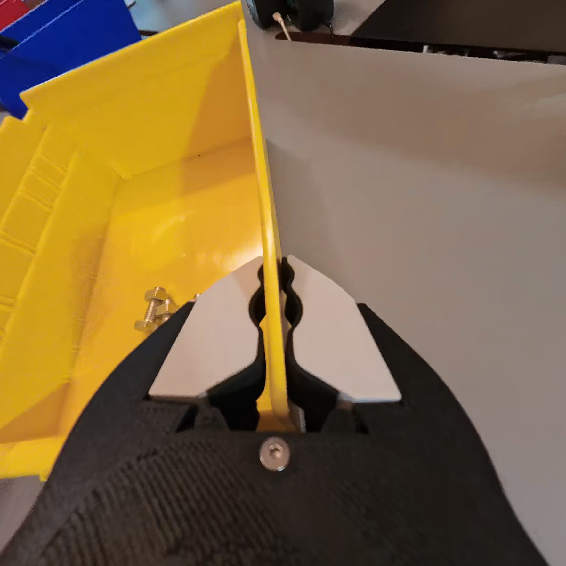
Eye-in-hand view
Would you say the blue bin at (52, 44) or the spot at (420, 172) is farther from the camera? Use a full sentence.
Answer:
Of the pair the blue bin at (52, 44) and the spot at (420, 172), the one farther out is the blue bin at (52, 44).
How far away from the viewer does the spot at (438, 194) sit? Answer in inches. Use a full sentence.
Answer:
The spot at (438, 194) lies at roughly 7.8 in from the camera.
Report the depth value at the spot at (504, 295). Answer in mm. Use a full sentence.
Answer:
The z-distance from the camera to the spot at (504, 295) is 160 mm.
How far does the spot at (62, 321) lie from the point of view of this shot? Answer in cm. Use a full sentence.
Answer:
The spot at (62, 321) is at a depth of 20.8 cm.
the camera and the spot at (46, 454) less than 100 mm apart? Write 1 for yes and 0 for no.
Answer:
0
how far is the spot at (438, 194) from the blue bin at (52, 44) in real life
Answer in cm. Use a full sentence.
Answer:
Measured point to point, the blue bin at (52, 44) and the spot at (438, 194) are 63.8 cm apart.
